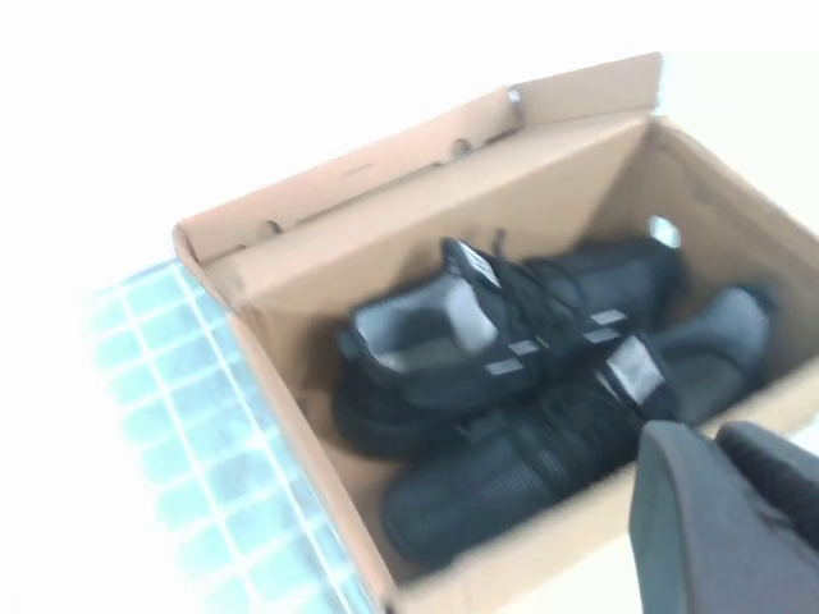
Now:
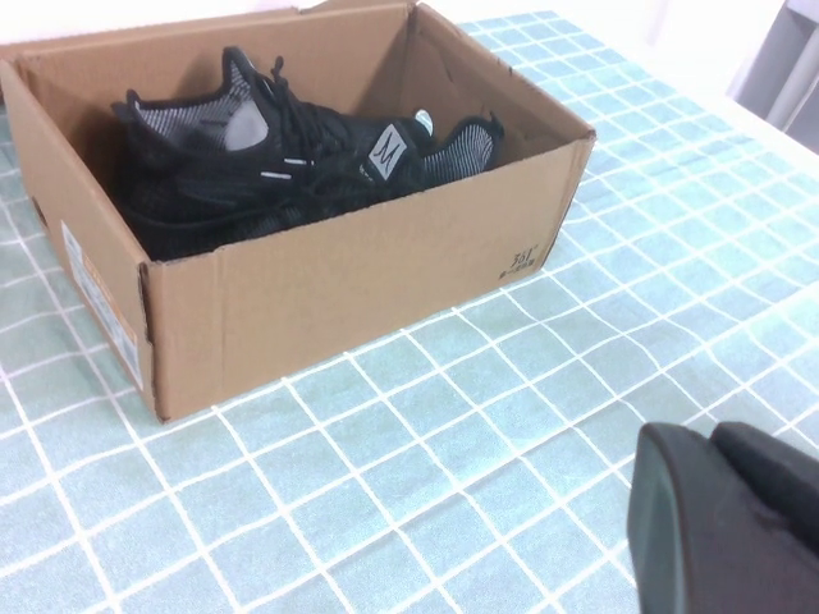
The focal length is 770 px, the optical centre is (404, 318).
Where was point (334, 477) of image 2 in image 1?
out of view
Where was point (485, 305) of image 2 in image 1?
hidden
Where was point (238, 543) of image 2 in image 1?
out of view
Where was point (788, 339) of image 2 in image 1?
out of view
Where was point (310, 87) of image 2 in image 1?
[532, 230]
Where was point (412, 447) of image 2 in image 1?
out of view
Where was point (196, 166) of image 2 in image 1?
[421, 378]
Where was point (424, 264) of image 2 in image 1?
hidden
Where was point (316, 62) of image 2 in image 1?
[538, 206]
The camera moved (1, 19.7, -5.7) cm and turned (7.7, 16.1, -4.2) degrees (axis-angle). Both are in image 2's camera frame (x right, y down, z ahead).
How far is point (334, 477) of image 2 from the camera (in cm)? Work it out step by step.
Same point in image 1: out of view, so can't triangulate
Estimated depth ≈ 44.5 cm
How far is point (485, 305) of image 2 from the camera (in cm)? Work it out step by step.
Same point in image 1: hidden, so can't triangulate
Estimated depth ≈ 56.9 cm
